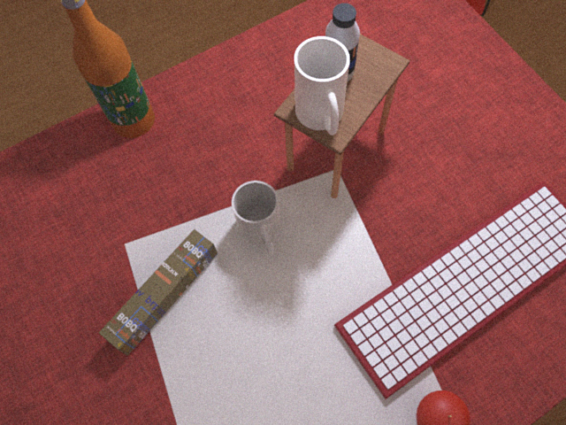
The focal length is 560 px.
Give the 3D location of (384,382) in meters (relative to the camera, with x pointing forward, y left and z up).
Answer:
(0.803, -0.146, -0.244)

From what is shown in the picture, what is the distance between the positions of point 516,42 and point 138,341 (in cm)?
177.8

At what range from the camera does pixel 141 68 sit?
200.9 centimetres

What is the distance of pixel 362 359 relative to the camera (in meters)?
0.819

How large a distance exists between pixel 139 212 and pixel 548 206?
675mm

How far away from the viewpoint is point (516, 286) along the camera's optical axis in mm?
851

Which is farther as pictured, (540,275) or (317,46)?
(540,275)

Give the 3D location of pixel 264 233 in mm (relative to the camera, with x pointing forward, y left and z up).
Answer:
(834, 26, -31)

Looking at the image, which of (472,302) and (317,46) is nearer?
(317,46)

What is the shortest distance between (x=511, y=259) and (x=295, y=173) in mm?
378

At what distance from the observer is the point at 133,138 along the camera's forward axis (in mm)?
996

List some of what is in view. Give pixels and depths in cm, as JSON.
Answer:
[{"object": "mug", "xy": [256, 208], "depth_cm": 93.1}, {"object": "keyboard", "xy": [463, 288], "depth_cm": 85.6}, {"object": "box", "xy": [159, 292], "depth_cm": 83.5}]

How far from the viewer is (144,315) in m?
0.823

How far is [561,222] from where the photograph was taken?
89.1 centimetres

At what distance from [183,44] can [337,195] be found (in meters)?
1.332

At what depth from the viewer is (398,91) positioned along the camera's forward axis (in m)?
1.020

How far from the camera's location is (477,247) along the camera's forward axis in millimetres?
882
